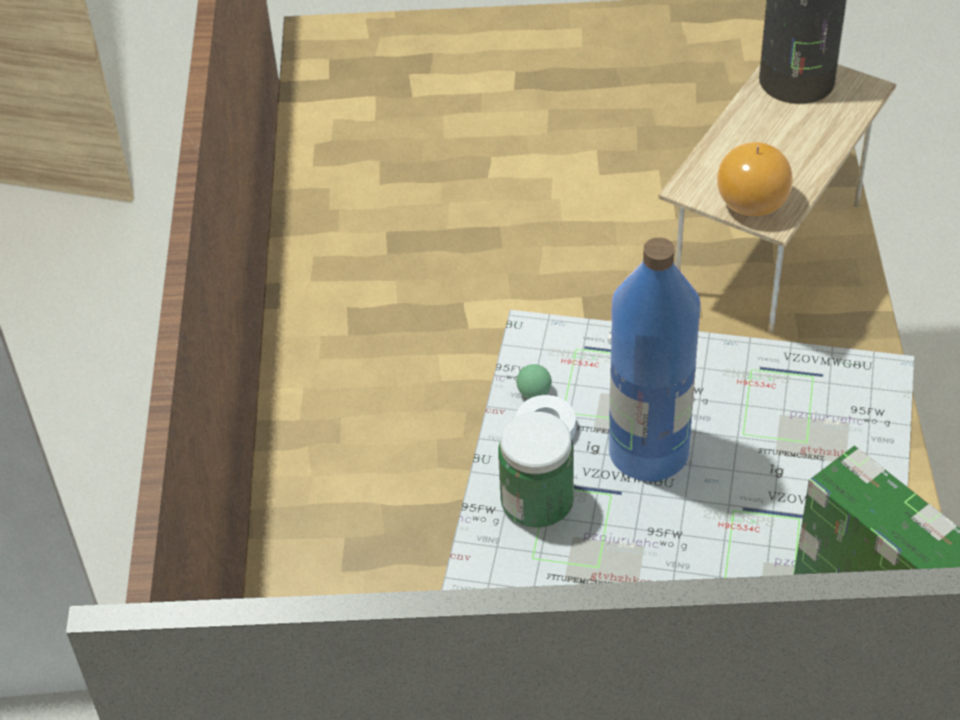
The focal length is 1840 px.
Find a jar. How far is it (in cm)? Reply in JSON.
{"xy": [536, 469], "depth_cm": 185.7}
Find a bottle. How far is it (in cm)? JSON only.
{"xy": [653, 366], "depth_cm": 182.7}
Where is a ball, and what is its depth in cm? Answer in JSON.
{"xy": [534, 381], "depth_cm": 202.1}
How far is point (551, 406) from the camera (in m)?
2.018
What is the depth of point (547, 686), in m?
1.246
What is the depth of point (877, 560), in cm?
168.2
